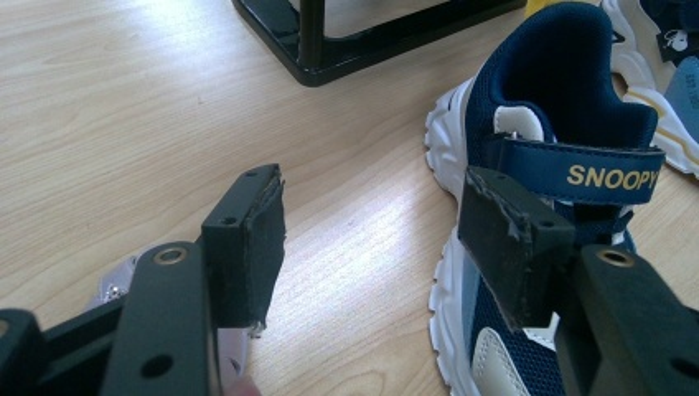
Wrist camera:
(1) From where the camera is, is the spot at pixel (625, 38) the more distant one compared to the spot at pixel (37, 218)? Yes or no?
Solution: yes
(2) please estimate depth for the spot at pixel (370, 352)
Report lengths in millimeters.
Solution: 176 mm
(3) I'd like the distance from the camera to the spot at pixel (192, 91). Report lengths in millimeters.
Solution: 254 mm
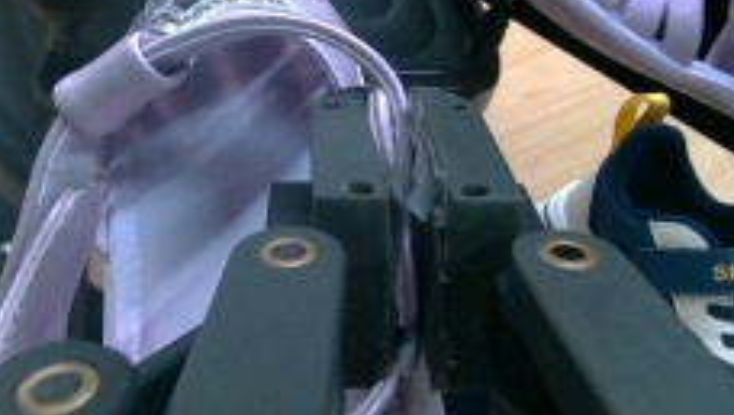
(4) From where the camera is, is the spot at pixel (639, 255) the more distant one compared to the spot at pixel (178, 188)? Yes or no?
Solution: yes
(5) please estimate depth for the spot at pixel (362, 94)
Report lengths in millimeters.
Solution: 119 mm
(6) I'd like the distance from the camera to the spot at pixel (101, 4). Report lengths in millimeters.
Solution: 273 mm
